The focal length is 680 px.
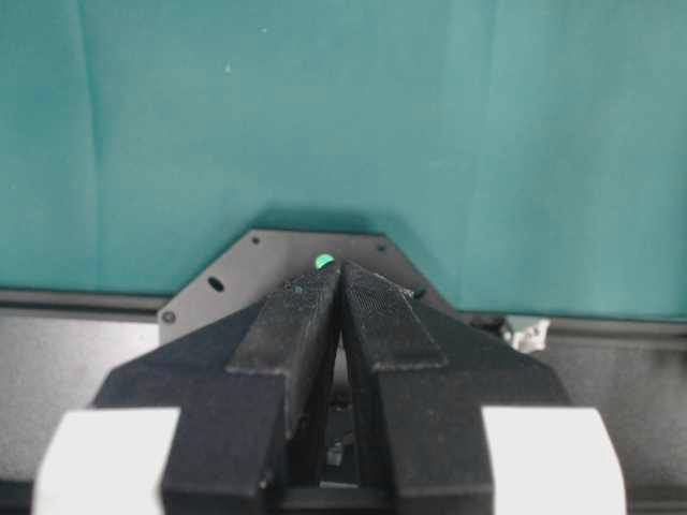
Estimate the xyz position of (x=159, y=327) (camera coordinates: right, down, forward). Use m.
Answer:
(-0.078, 0.033, 0.309)

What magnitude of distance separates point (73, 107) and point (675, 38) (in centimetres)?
26.4

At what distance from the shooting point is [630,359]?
0.34 metres

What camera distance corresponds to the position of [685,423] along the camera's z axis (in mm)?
347

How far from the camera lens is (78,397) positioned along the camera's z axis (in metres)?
0.34

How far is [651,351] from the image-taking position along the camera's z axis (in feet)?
1.10

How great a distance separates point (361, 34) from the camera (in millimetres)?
291

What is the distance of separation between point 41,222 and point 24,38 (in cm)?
8.1

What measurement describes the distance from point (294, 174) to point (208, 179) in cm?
3.9

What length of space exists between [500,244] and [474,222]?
16 millimetres

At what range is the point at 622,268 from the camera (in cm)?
32.4

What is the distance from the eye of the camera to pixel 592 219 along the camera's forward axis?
12.48 inches

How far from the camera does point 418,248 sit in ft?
1.05

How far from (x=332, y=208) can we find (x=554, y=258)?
108mm

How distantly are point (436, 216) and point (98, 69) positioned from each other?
163 mm

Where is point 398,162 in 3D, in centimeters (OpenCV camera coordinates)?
(3.0, -4.1, 30.8)

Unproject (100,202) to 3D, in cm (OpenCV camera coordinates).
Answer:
(-10.5, -2.4, 31.1)

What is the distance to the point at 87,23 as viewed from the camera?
0.29m
